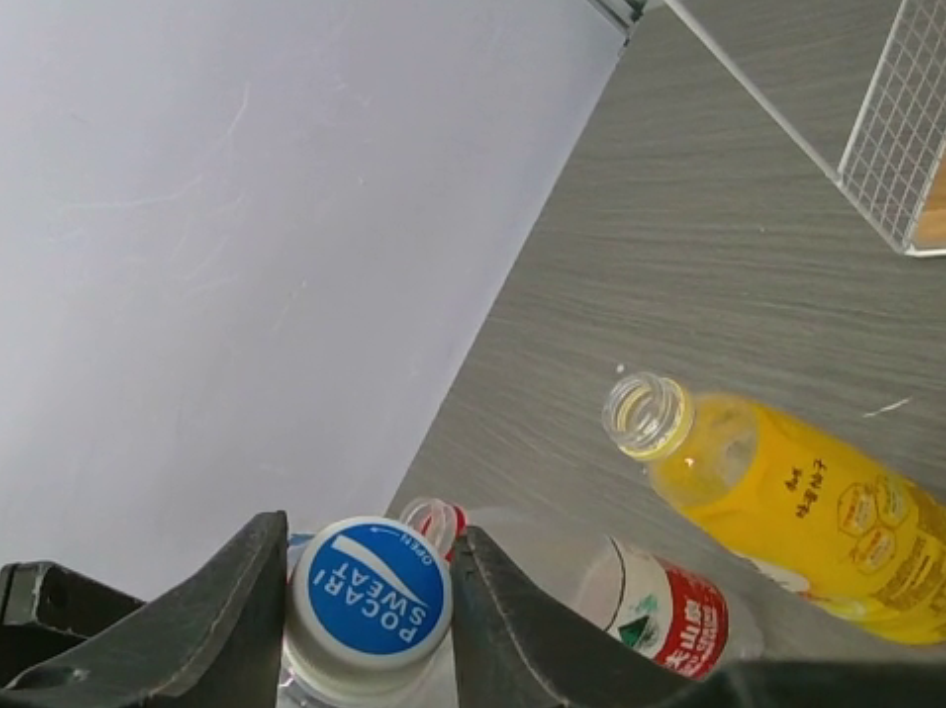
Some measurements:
How far is the yellow-orange juice bottle @ (826, 521) from me, looking through this camera (cm)?

29.0 cm

Width across the cap @ (369, 600), please. (Unit: cm)

2.6 cm

